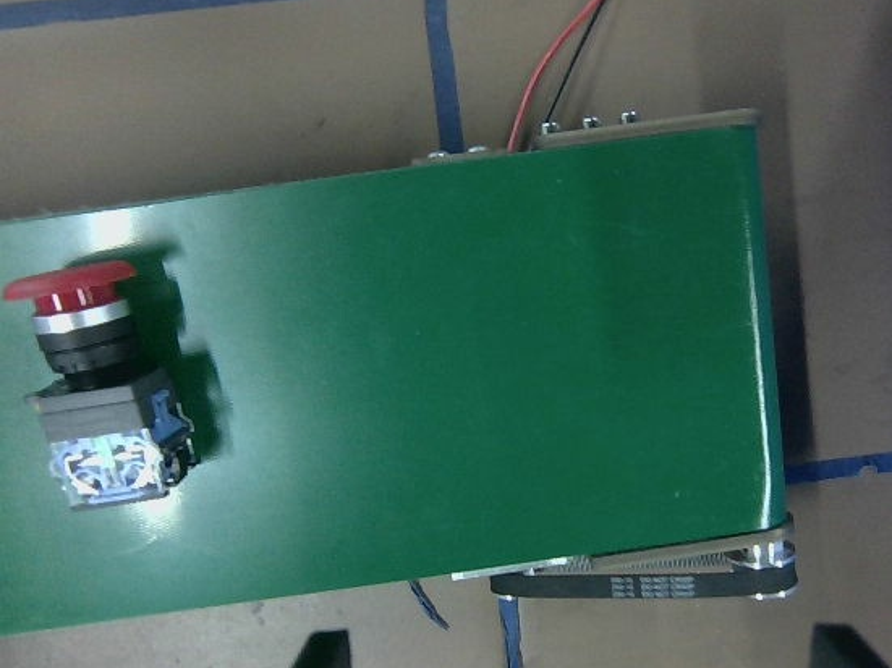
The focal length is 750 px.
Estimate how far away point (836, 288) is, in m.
0.35
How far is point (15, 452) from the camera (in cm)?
27.2
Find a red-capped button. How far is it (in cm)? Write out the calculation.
Location: (76, 288)
Endpoints: (66, 268), (74, 311)
Span in the image = √((74 − 66)² + (311 − 268)²) = 44 px
True span ≈ 1.5 cm
Depth = focal length × true span / span in the image = 750 × 1.5 / 44 = 25.6 cm
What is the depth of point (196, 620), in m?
0.36
